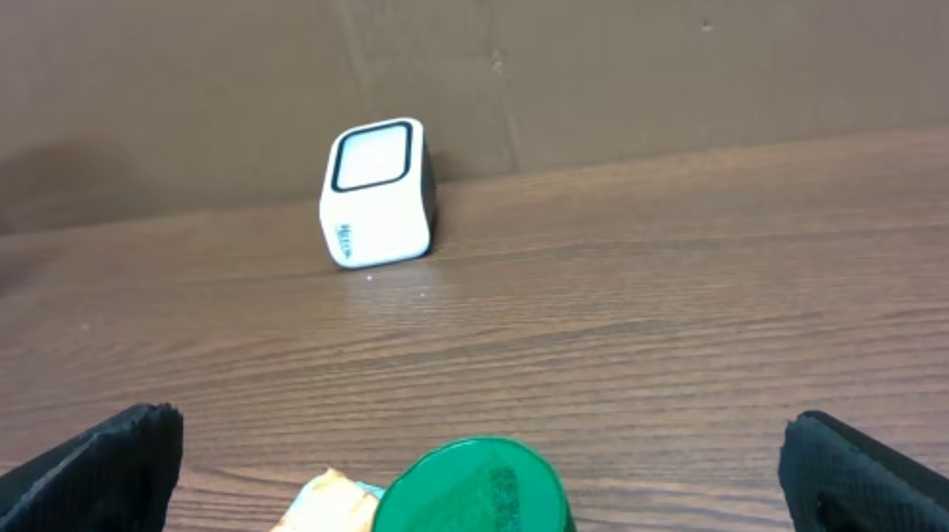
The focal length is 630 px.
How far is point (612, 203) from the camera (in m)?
0.54
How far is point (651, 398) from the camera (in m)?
0.34
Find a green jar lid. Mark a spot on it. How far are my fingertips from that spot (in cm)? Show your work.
Where the fingertips would meet: at (482, 440), depth ≈ 9.5 cm
Green jar lid: at (474, 505), depth ≈ 20.4 cm
Forward = object depth - fingertip depth = 20.4 - 9.5 = 10.9 cm
Right of the fingertips ≈ -0.3 cm
Down from the fingertips ≈ 6.2 cm
Straight-line distance = √(forward² + right² + down²) = √(10.9² + (-0.3)² + 6.2²) = 12.5 cm
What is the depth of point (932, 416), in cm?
28.7
